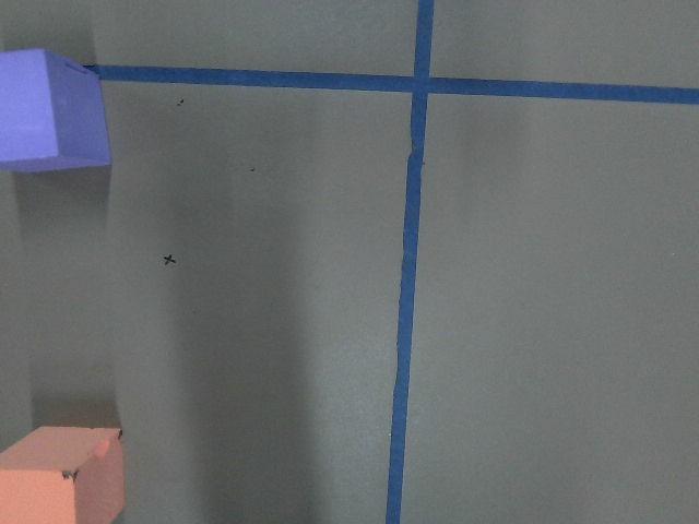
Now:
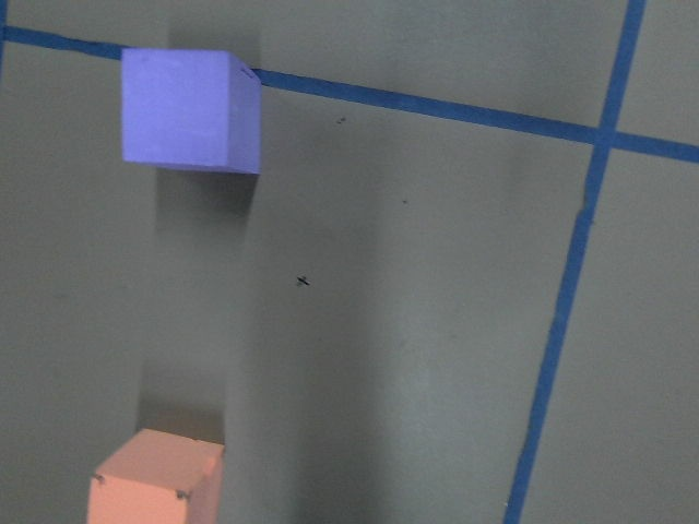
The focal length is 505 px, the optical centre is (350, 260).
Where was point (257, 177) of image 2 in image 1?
[110, 168]
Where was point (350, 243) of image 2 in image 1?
[207, 217]
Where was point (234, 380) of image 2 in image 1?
[120, 365]
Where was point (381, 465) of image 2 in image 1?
[273, 421]
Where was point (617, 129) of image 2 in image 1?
[430, 75]
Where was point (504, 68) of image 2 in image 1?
[320, 33]
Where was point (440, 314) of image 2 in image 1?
[302, 270]
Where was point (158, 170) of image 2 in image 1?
[15, 174]
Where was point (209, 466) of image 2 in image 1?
[102, 448]
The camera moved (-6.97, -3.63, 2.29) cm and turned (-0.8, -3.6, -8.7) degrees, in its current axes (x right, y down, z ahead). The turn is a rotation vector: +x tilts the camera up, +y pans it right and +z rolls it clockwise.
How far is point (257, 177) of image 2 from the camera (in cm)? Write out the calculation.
Match in image 1: (110, 168)
Lens distortion: small
Without the rotation = (110, 168) rotated by (0.8, 3.6, 8.7) degrees = (164, 131)
Disparity in x = 164 - 257 = -93 px
Pixels from centre = 164 - 350 = -186 px
Depth = (focal length * move right - pixels from centre * move ahead) / disparity = (505 * (-6.97) - (-186) * 2.29) / (-93) = (-3519.85 - (-425.94)) / (-93) = -3093.91 / (-93) = 33.3 cm
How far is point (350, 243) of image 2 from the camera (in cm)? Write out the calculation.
Match in image 1: (207, 217)
Lens distortion: small
Without the rotation = (207, 217) rotated by (0.8, 3.6, 8.7) degrees = (249, 192)
Disparity in x = 249 - 350 = -101 px
Pixels from centre = 249 - 350 = -101 px
Depth = (focal length * move right - pixels from centre * move ahead) / disparity = (505 * (-6.97) - (-101) * 2.29) / (-101) = (-3519.85 - (-231.29)) / (-101) = -3288.56 / (-101) = 32.6 cm
